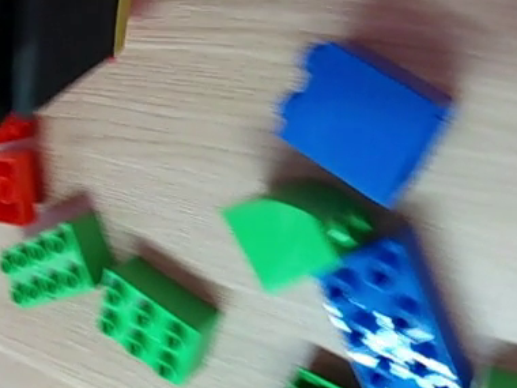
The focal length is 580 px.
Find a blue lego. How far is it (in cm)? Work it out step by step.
Pixel: (365, 119)
Edges: (307, 87), (424, 156)
Span in the image = √((424 − 307)² + (156 − 87)²) = 136 px
Physical span ≈ 3.8 cm
Depth = focal length × physical span / span in the image = 580 × 3.8 / 136 = 16.2 cm
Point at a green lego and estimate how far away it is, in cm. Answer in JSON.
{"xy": [154, 317], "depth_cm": 22.0}
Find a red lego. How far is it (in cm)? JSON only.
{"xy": [2, 179], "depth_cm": 23.6}
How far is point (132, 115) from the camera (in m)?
0.22
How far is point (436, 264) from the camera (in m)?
0.19
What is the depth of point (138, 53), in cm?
21.4
